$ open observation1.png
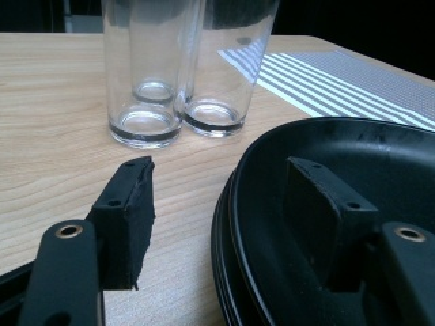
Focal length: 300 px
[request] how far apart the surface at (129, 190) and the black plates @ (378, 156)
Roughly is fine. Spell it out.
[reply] nineteen centimetres
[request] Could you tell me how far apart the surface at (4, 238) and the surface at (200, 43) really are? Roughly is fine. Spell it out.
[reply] seventeen centimetres
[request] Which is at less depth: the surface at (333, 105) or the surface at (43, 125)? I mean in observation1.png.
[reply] the surface at (43, 125)
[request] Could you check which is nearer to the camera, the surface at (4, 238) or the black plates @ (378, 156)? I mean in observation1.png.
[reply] the surface at (4, 238)
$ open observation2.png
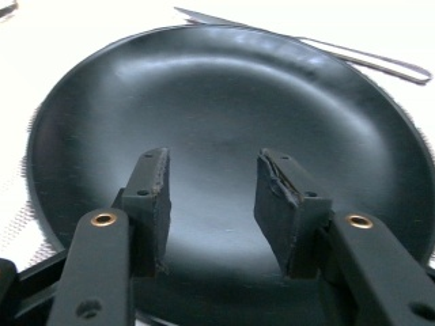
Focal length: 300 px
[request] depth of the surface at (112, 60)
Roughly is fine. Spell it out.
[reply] nineteen centimetres
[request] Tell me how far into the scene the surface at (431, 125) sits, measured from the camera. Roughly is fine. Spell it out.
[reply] twenty-three centimetres
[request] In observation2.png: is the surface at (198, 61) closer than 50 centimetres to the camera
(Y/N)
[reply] Y
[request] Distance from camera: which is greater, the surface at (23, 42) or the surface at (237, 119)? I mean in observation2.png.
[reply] the surface at (23, 42)
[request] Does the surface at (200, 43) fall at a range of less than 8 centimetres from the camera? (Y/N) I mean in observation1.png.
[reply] N
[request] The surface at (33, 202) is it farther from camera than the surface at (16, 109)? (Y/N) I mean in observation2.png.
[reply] N
